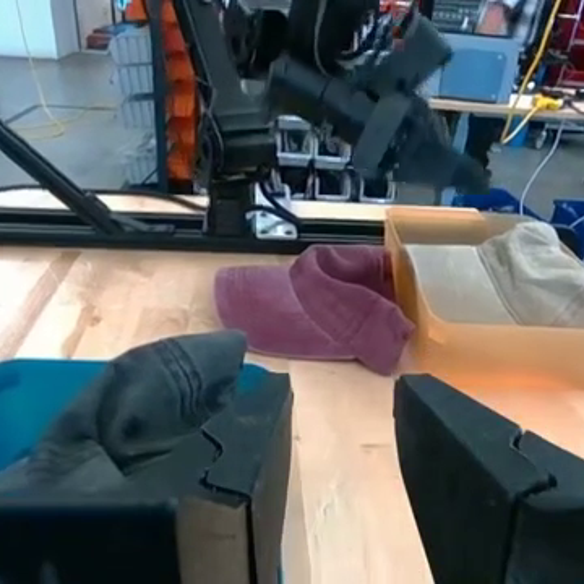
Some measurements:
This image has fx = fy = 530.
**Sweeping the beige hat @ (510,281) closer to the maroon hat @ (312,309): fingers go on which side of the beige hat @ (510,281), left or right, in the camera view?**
right

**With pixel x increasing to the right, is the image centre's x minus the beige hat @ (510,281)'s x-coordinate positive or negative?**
negative

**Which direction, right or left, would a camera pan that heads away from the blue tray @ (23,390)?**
right

